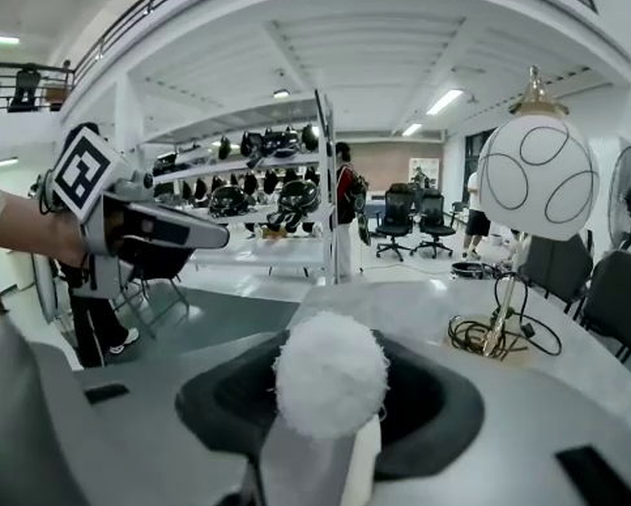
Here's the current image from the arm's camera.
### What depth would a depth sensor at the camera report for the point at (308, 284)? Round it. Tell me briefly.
In camera coordinates, the point at (308, 284) has a depth of 2.2m.

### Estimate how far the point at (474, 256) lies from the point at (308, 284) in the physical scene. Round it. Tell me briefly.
The Euclidean distance from the point at (308, 284) to the point at (474, 256) measures 2.7m.

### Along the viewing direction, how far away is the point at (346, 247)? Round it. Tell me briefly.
Looking through the camera, the point at (346, 247) is about 2.3m away.

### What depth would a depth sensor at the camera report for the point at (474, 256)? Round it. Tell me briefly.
The distance between the lens and the point at (474, 256) is 2.6m.

